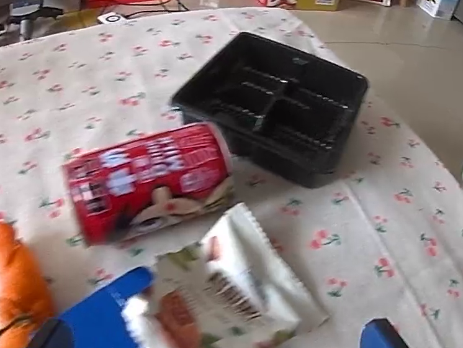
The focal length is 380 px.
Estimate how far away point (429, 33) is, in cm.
116.9
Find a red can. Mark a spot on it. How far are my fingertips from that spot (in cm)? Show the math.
Where the fingertips would meet: at (214, 320), depth ≈ 13.1 cm
Red can: at (154, 181), depth ≈ 18.6 cm
Forward = object depth - fingertip depth = 18.6 - 13.1 = 5.5 cm
Right of the fingertips ≈ -3.0 cm
Down from the fingertips ≈ -5.4 cm
Straight-line distance = √(forward² + right² + down²) = √(5.5² + (-3.0)² + (-5.4)²) = 8.3 cm
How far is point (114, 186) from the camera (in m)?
0.180
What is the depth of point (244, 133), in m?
0.225
